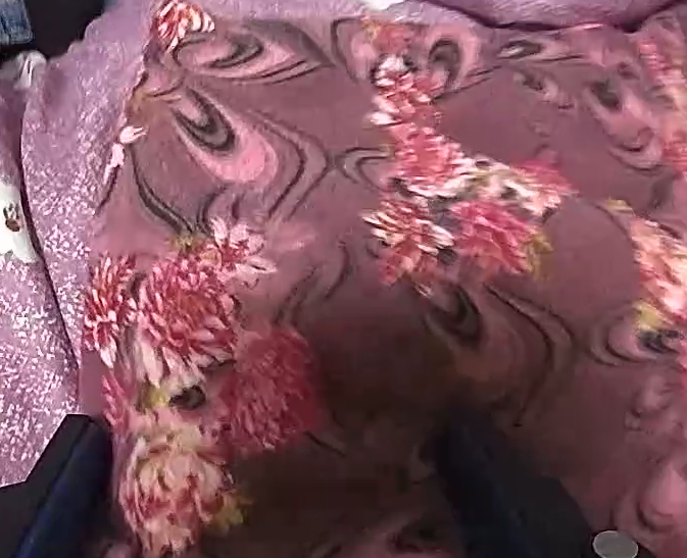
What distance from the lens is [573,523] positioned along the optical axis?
0.082 metres

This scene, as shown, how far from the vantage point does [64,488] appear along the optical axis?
8.3cm

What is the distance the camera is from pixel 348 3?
185mm

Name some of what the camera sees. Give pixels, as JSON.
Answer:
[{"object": "floral garment", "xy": [521, 227]}]

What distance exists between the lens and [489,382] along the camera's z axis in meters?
0.116
